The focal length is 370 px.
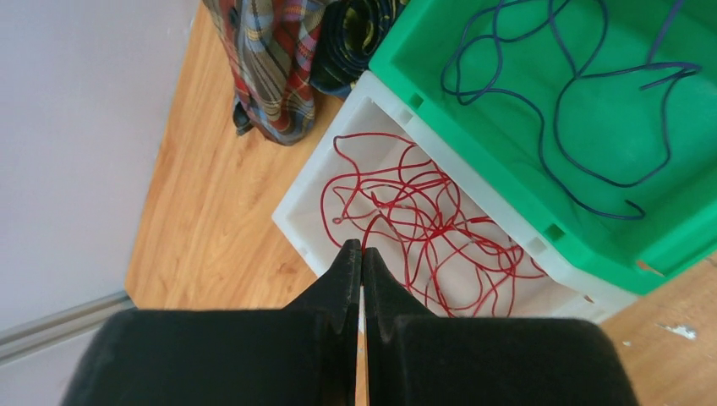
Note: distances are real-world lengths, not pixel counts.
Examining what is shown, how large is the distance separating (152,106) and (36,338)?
365 millimetres

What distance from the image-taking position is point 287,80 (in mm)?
235

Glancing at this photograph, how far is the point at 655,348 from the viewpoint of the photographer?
0.212 meters

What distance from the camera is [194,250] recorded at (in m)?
0.452

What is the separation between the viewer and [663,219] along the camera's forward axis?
0.177m

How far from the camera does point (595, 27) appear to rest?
0.647ft

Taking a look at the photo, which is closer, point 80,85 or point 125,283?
point 80,85

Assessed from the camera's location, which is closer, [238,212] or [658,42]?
[658,42]

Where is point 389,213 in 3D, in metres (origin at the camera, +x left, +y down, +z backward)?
(-0.019, 0.005, -0.280)

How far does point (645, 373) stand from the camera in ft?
0.711

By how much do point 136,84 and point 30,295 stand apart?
317 millimetres

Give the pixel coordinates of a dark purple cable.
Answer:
[575,101]

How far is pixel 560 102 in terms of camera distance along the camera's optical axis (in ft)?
0.698

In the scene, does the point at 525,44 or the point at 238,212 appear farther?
the point at 238,212

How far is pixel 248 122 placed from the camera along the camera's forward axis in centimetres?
34.0

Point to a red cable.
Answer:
(414, 223)

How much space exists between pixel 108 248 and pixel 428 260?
466mm

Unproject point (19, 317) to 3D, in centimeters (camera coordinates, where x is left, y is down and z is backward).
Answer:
(45.2, 14.5, -47.3)

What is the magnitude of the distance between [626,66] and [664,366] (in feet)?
0.569
